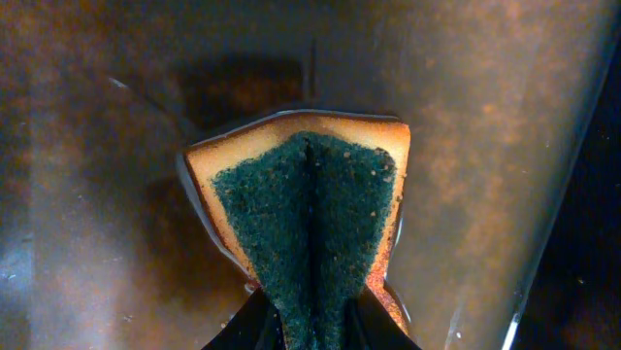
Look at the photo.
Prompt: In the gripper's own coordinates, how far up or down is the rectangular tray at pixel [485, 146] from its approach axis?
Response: up by 0.035 m

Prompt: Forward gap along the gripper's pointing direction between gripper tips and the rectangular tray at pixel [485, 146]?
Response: around 0.028 m

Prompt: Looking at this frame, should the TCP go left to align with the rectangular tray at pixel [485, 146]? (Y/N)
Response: N

